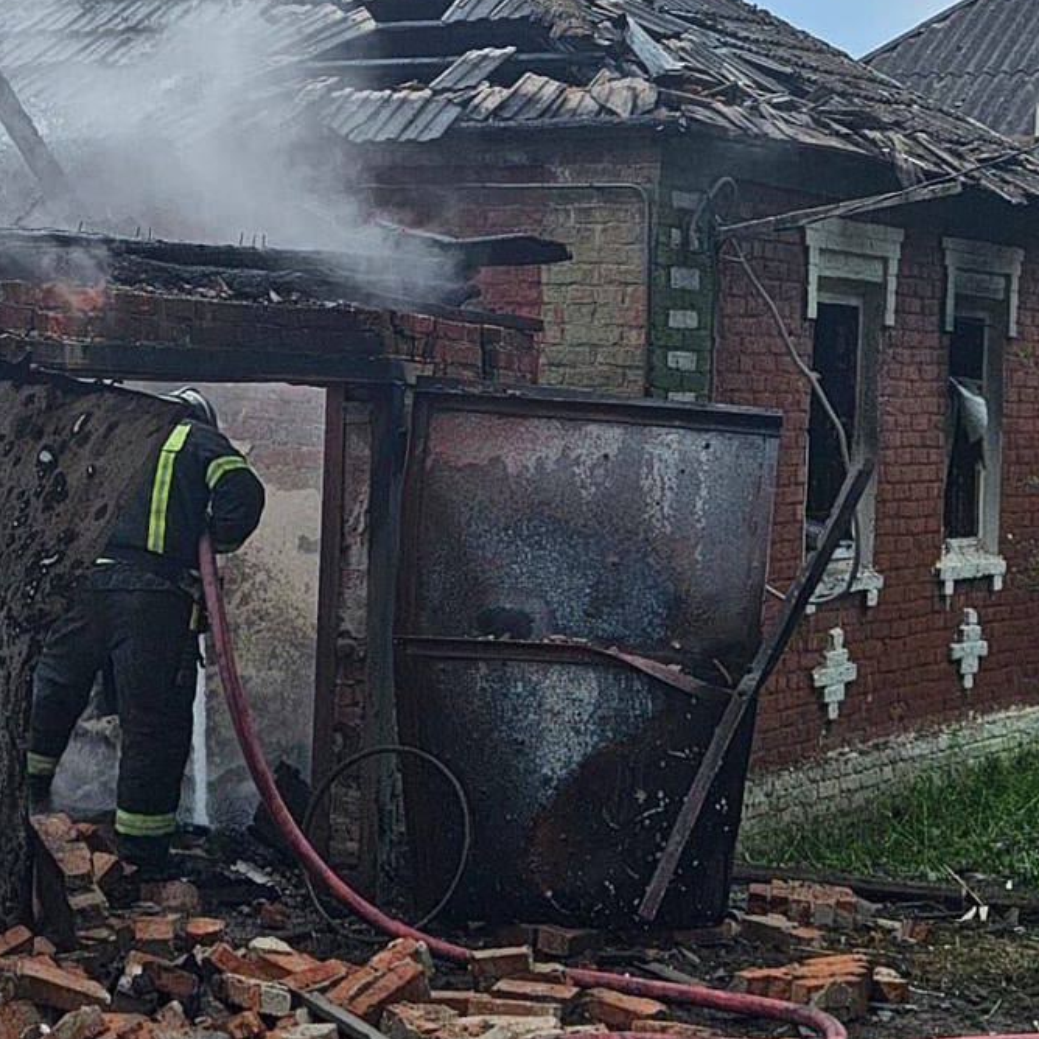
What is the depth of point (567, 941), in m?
6.953
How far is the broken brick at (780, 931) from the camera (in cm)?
737.1
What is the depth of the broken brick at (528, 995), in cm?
621.9
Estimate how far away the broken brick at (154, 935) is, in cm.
623.8
